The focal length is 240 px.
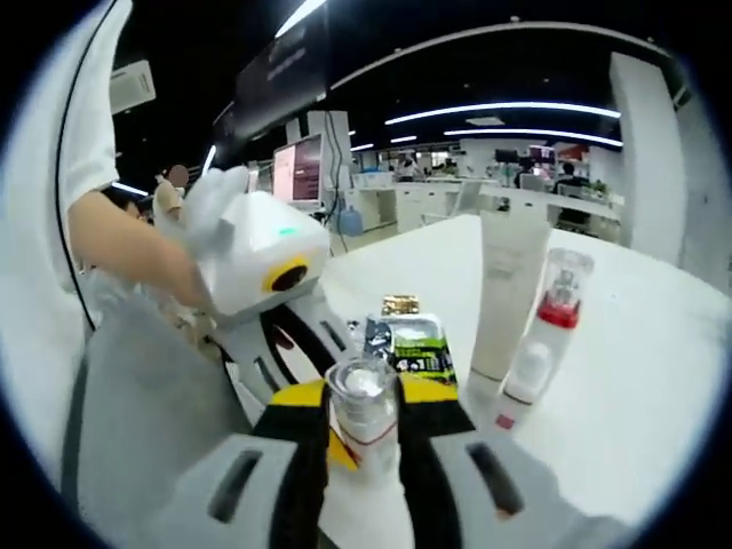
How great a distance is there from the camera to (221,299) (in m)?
0.10

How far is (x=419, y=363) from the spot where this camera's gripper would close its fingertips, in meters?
0.17

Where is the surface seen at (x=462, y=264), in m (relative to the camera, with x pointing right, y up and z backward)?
(0.239, 0.019, -0.546)

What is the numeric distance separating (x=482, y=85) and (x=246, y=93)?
13.289 feet

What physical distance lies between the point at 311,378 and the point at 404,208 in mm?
2811

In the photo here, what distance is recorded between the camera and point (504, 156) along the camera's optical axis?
3958 millimetres

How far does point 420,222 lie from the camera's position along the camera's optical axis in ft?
8.90

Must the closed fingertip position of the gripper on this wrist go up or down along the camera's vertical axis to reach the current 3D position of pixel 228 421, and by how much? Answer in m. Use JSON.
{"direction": "down", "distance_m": 0.116}

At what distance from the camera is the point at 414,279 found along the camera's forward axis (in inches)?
19.78

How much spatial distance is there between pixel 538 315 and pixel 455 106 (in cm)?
515.9

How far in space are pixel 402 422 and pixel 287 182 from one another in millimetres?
850

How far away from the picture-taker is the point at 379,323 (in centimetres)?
36.6

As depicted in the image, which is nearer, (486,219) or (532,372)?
(532,372)

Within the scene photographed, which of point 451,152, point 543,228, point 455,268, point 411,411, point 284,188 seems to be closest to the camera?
point 411,411

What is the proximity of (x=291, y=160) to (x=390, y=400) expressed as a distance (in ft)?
2.73

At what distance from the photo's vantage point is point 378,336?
1.099 feet

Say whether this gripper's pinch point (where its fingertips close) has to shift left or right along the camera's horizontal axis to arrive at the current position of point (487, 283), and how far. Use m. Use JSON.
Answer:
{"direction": "right", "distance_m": 0.092}

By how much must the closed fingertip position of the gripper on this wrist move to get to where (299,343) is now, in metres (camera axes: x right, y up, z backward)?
(-0.059, 0.003, -0.041)

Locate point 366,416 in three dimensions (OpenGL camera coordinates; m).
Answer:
(0.001, -0.070, -0.101)

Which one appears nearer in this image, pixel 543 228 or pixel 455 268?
pixel 543 228

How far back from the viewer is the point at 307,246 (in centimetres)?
11.4

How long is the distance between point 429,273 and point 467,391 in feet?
1.06

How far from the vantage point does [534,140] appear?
3695 millimetres

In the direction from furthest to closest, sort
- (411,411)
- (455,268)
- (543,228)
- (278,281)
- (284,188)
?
1. (284,188)
2. (455,268)
3. (543,228)
4. (278,281)
5. (411,411)

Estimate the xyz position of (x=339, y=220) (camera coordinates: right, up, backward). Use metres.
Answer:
(-0.381, 0.815, -3.641)

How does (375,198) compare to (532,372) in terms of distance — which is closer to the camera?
(532,372)

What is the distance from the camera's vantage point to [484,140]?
4318 mm
